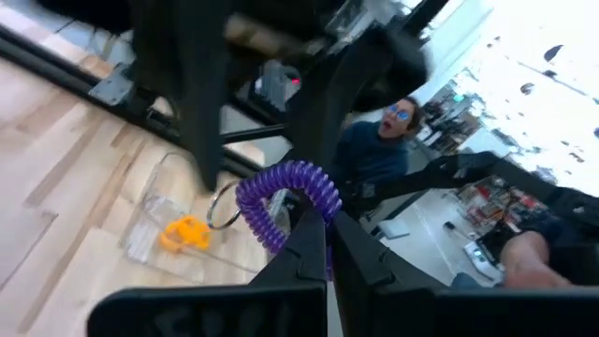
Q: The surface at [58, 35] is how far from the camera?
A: 693 millimeters.
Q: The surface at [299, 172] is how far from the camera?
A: 110 millimeters.
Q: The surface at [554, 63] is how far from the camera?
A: 3602 millimeters.
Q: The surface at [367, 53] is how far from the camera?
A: 152 millimeters.
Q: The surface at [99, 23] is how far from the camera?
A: 131 millimeters.
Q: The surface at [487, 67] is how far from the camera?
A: 3936 millimeters.
